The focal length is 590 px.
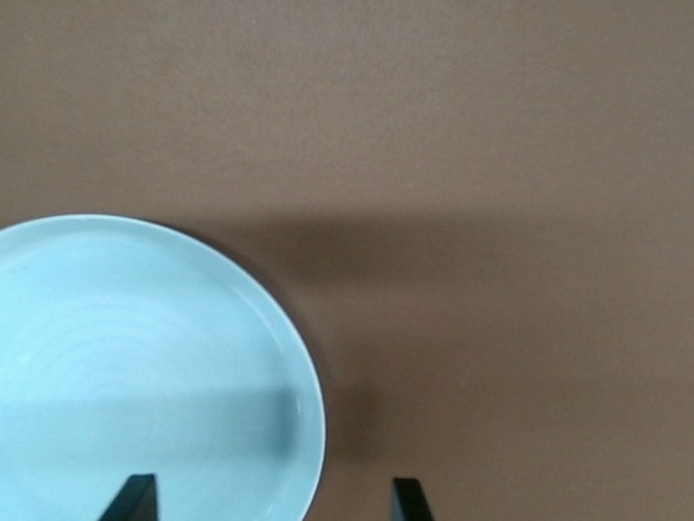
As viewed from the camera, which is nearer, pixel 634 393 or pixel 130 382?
pixel 130 382

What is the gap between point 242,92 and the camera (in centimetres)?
23.1

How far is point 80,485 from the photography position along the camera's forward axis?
0.242m

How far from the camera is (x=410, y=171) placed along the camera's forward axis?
240 millimetres

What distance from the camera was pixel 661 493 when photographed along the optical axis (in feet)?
0.893

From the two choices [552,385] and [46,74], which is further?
[552,385]

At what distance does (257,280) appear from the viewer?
0.798ft

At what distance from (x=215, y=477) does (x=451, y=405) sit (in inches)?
4.23

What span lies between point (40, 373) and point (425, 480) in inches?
6.89

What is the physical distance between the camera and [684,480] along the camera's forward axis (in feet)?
0.891

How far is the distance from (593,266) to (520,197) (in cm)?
4.4

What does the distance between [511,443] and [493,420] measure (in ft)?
0.047

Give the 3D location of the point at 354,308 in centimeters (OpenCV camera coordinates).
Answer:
(0.3, 2.1, 24.8)

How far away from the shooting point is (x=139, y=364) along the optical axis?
23.7 cm

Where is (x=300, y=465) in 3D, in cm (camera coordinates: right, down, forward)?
(-2.0, 8.6, 23.9)

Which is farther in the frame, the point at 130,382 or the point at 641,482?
the point at 641,482

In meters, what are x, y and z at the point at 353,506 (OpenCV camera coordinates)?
(0.003, 0.114, 0.264)

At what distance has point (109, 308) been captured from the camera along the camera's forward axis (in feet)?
0.763

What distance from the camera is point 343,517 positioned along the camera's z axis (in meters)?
0.264

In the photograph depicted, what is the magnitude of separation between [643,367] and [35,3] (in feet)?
0.955

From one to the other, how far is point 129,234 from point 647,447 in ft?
0.807
